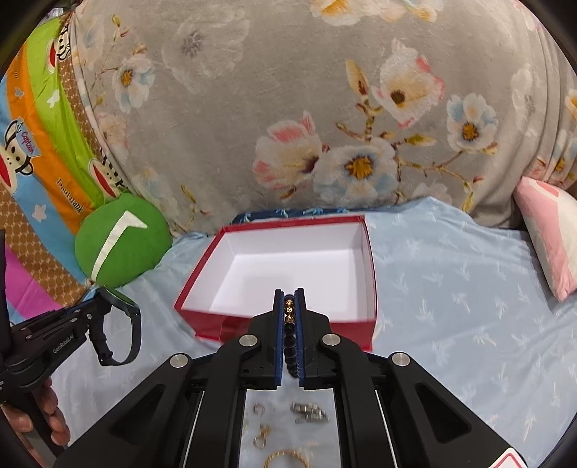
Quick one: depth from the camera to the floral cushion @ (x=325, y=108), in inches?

16.0 inches

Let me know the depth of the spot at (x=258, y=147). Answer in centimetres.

48.6 centimetres

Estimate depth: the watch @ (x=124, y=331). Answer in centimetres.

40.8 centimetres

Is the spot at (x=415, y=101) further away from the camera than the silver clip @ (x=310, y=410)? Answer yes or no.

yes

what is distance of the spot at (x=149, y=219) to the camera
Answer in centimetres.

64.5 centimetres

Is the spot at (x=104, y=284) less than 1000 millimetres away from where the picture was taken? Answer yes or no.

yes

